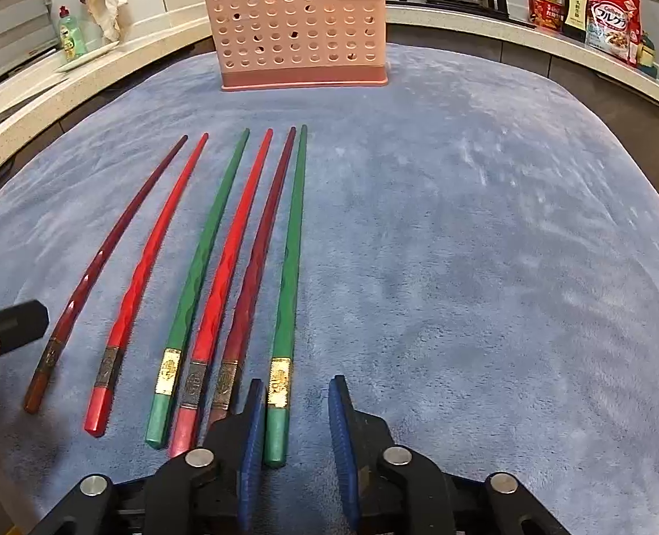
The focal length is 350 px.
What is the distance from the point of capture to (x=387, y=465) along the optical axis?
0.069 meters

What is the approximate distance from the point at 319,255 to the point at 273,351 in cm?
5.6

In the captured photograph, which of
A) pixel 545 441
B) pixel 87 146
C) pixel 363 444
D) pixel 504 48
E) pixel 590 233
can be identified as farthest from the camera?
pixel 504 48

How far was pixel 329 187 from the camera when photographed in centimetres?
20.5

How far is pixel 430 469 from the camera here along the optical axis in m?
0.067

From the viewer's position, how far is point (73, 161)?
276 mm

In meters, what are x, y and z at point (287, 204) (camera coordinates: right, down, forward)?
(-0.023, -0.036, 0.196)

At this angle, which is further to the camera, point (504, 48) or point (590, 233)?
point (504, 48)

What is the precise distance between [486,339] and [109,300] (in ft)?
0.581

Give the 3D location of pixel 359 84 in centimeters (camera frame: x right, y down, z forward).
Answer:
(3.5, -19.4, 33.7)

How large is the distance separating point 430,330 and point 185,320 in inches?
4.00

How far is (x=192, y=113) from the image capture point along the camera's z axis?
1.022 feet

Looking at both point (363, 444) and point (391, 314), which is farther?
point (391, 314)

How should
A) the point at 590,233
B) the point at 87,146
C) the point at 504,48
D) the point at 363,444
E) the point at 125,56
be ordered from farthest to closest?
the point at 504,48
the point at 125,56
the point at 87,146
the point at 590,233
the point at 363,444

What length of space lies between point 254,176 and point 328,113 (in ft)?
0.368

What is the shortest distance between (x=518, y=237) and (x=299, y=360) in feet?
0.441

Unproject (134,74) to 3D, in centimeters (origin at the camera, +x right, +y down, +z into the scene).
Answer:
(-34.8, -37.2, 51.1)

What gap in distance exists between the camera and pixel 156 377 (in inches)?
4.87

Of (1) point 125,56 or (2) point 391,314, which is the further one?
(1) point 125,56

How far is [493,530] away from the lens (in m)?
0.051

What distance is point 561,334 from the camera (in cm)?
13.3

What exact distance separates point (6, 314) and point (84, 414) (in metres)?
0.055

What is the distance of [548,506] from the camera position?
85 millimetres
